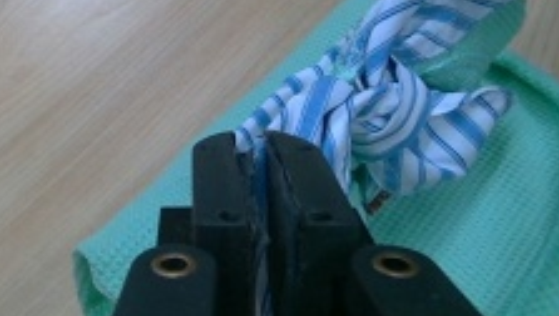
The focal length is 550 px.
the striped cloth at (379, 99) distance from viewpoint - 11.3 centimetres
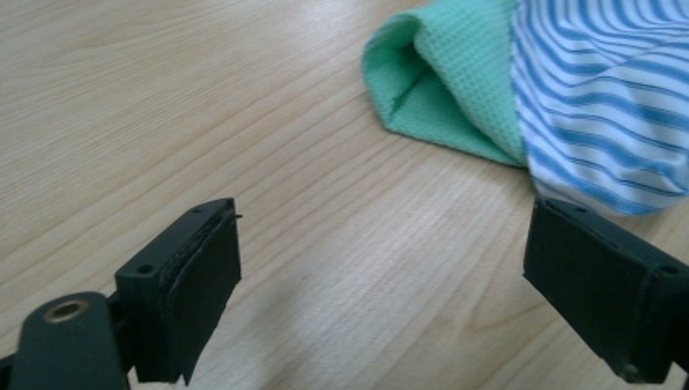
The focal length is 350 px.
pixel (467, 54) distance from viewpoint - 13.4 centimetres
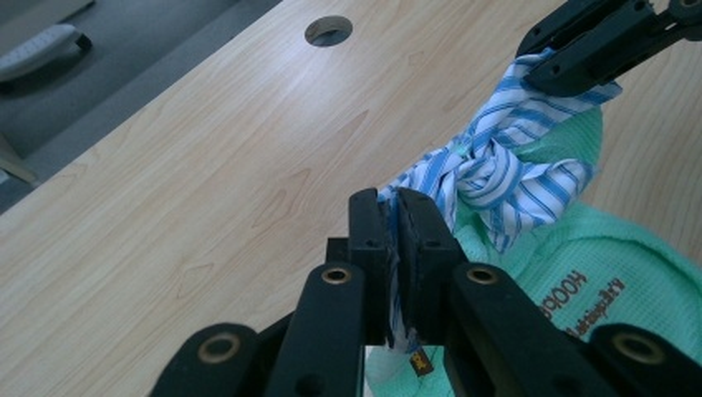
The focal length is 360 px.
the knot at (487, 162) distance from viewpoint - 10.9 centimetres
